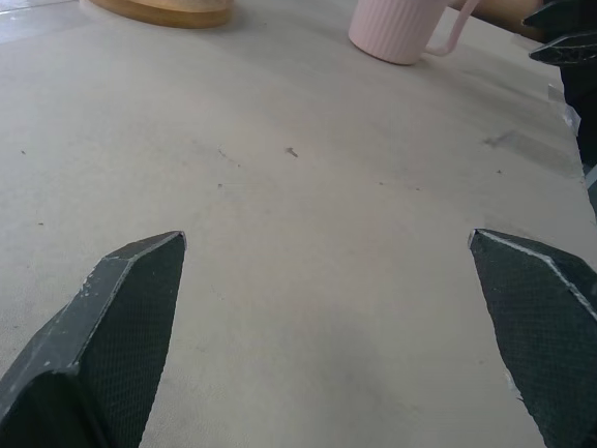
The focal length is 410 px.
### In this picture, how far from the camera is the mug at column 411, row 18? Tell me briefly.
About 34.7 cm.

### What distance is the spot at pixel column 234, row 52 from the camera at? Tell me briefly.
Close to 30.4 cm.

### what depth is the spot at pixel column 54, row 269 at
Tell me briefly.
I'd estimate 13.9 cm.

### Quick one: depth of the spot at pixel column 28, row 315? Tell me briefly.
Approximately 12.6 cm.

